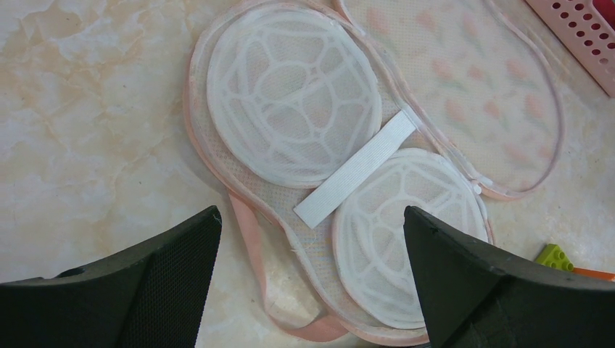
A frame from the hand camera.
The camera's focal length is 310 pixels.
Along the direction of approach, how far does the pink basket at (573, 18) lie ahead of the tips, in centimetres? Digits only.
28.2

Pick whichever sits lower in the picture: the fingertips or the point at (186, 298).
the point at (186, 298)

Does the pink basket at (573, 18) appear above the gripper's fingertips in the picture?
yes

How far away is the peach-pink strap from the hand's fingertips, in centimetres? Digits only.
15.0

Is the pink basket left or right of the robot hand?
right

